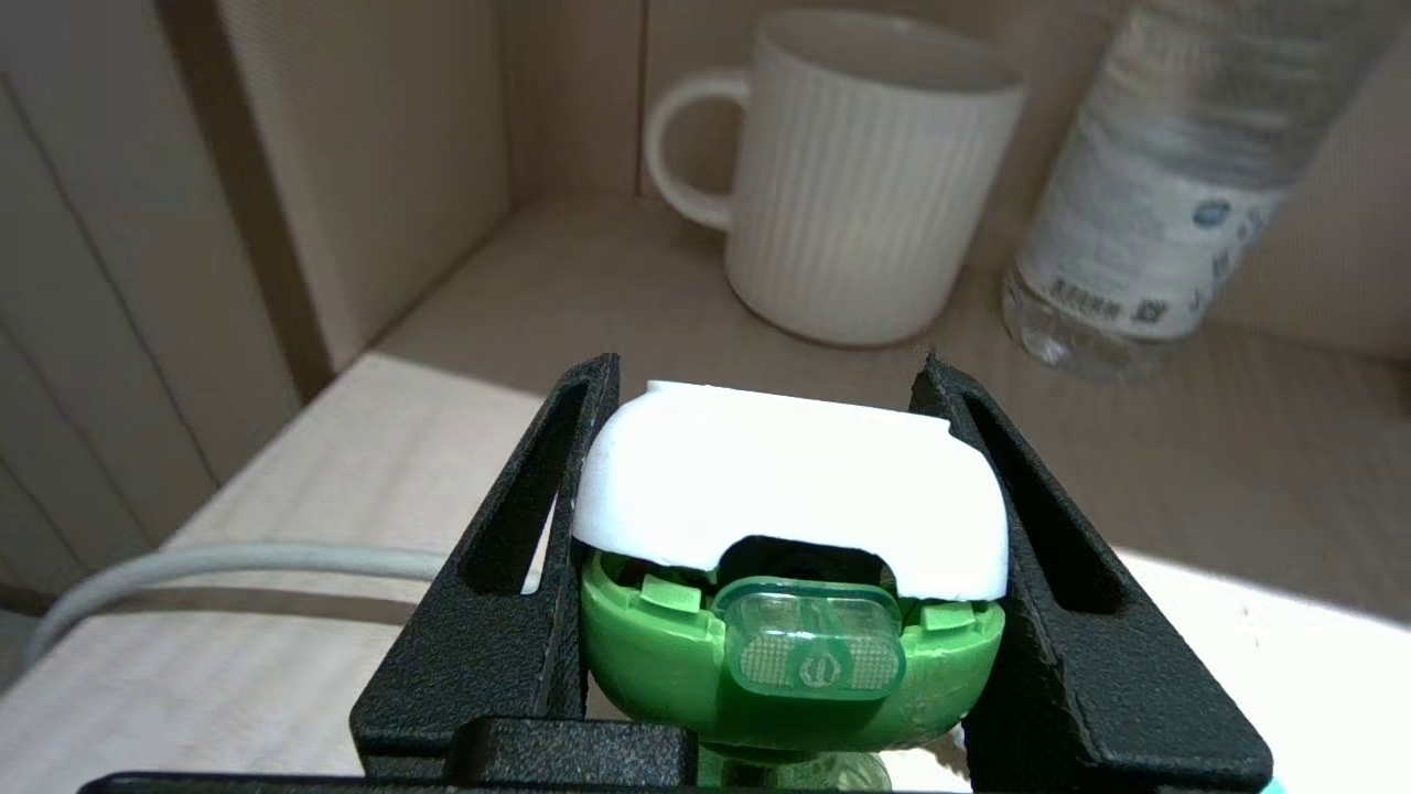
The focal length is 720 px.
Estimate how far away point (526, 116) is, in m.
0.316
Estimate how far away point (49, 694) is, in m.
0.147
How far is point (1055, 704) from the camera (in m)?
0.064
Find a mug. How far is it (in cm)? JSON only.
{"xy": [879, 100], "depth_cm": 21.4}
